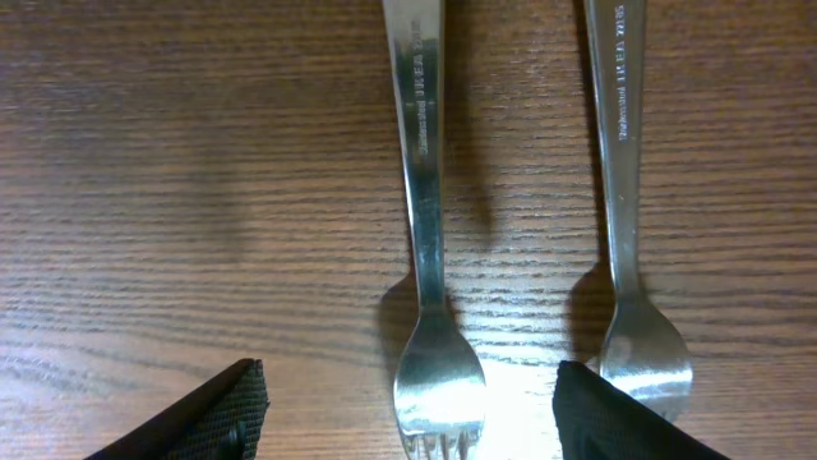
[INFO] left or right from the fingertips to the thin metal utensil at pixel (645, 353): Right.
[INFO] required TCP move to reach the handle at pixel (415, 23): Right: 0.2 cm; up: 7.5 cm; forward: 4.0 cm.
